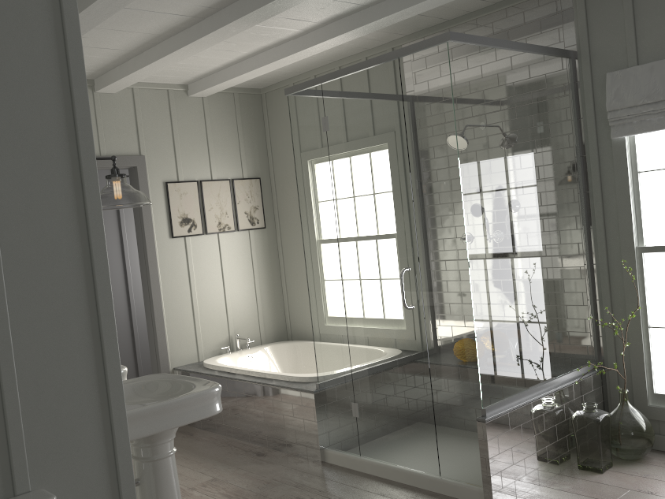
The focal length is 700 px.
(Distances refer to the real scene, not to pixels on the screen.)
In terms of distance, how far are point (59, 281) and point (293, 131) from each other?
2.42 meters

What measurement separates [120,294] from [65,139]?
4.72m

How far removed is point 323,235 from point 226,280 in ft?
6.46

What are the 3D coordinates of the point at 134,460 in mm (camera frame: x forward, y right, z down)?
(2774, -810, 865)

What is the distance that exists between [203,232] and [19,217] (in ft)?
12.3

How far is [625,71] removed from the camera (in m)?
4.08

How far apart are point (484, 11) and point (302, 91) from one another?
1374 mm

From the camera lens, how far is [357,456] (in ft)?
13.8

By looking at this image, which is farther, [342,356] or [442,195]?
[342,356]

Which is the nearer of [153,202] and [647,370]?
[647,370]

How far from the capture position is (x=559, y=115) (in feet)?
13.7

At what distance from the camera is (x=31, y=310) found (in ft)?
6.82

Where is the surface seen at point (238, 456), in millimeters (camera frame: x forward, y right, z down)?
(4635, -635, 1398)

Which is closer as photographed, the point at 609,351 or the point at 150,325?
the point at 609,351

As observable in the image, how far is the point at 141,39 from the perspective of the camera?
4342 millimetres

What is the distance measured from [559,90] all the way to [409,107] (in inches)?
42.1

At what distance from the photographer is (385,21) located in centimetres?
433

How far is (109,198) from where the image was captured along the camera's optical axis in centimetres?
232

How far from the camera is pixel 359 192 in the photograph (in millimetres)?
3992

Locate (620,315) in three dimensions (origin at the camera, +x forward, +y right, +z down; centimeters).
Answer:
(426, 168, 39)

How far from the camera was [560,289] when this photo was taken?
162 inches

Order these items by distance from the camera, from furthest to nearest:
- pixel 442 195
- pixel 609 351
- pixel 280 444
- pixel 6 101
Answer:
pixel 280 444
pixel 609 351
pixel 442 195
pixel 6 101

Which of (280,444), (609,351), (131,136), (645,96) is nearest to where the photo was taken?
(645,96)
